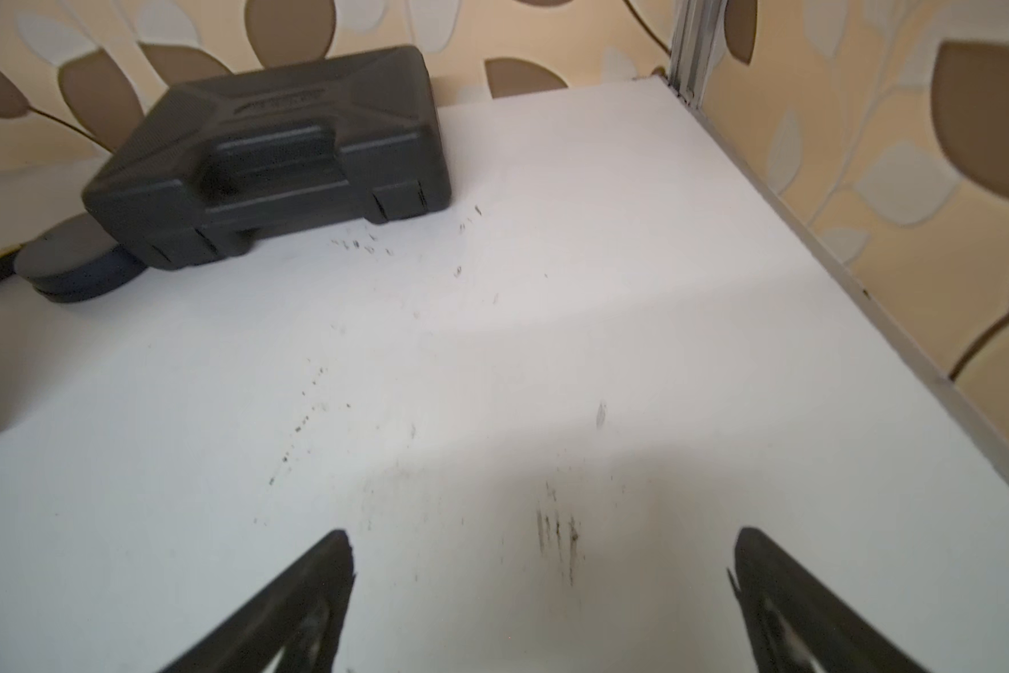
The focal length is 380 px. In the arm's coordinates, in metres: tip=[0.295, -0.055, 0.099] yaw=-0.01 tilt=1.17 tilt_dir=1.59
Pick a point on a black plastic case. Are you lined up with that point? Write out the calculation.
Black plastic case: pixel (266, 155)
Going straight down, the gripper lands at: (547, 612)
Error right in the picture ≈ -0.212 m
Error up in the picture ≈ 0.269 m
Picture right, in the arm's axes = (cos(yaw), sin(yaw)) = (cos(-0.01), sin(-0.01)) = (1.000, -0.010)
Picture up, in the arm's axes = (-sin(yaw), cos(yaw)) = (0.010, 1.000)
Move = error right · picture right + error up · picture up = -0.212 · (1.000, -0.010) + 0.269 · (0.010, 1.000) = (-0.209, 0.271) m
New position = tip + move = (0.295, -0.055) + (-0.209, 0.271) = (0.086, 0.216) m
Distance to move = √((-0.209)² + 0.271²) = 0.342 m
Lined up (within 0.02 m)? 0.342 ≥ 0.02, so no
